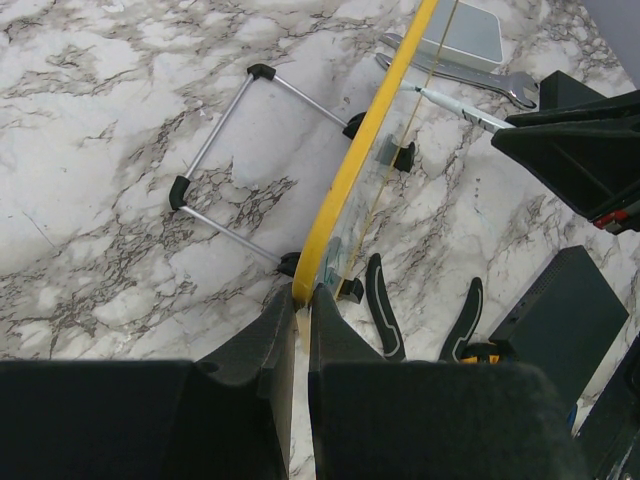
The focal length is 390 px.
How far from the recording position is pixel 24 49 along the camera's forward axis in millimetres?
281

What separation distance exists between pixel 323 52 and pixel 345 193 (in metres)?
0.317

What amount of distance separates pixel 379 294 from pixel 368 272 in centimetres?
2.1

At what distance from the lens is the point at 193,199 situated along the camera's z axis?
0.998ft

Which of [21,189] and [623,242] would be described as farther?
[623,242]

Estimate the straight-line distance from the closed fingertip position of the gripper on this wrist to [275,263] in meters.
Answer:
0.173

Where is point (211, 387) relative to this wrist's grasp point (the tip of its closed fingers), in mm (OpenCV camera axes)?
(-5, -3, -107)

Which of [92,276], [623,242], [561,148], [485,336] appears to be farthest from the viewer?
[623,242]

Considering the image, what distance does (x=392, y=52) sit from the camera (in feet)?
1.345

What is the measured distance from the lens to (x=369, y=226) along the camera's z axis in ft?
1.179

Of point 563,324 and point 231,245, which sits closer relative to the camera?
point 231,245

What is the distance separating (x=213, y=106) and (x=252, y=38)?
0.081 meters

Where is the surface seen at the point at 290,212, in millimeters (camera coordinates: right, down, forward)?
(-28, -27, 332)

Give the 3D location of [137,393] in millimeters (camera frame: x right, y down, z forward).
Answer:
(-15, 12, 32)

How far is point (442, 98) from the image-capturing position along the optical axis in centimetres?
27.1

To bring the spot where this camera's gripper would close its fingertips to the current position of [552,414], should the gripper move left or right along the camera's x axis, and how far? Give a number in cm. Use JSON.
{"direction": "right", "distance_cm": 2.5}

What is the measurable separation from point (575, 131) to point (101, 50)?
0.341 metres

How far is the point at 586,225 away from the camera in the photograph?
18.57 inches

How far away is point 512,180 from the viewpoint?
17.33 inches

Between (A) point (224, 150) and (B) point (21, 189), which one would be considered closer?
(B) point (21, 189)

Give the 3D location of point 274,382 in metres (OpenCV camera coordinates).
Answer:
(-0.009, 0.026, 0.075)

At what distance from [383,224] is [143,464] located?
0.344 meters

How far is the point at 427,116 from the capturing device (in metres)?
0.412

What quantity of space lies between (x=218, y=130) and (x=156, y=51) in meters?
0.081

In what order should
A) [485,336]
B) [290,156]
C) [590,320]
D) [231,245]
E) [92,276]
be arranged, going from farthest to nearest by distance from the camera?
[590,320], [485,336], [290,156], [231,245], [92,276]

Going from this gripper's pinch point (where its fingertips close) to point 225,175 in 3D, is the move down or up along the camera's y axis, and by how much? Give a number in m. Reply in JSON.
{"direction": "up", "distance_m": 0.075}

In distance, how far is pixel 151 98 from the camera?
1.009ft
